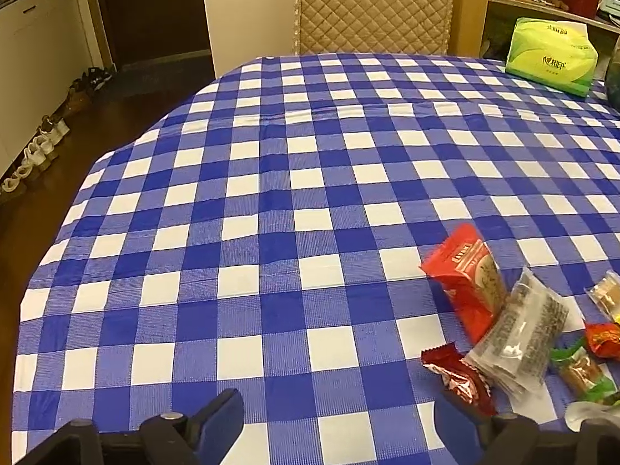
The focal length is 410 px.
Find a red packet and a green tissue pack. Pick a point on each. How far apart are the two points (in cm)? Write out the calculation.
Red packet: pixel (467, 277), depth ≈ 23.0 cm
Green tissue pack: pixel (552, 56), depth ≈ 47.1 cm
Difference across the image ≈ 41.4 cm
Depth difference = 47.1 − 23.0 = 24.1 cm
Straight-line distance = √(difference across the image² + depth difference²) = √(41.4² + 24.1²) = 47.9 cm
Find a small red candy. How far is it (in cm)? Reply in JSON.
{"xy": [611, 342], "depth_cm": 22.5}
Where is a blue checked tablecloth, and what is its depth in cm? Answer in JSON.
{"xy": [293, 221], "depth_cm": 31.2}
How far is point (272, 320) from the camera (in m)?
0.26
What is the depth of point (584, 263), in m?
0.29
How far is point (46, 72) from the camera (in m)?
1.77
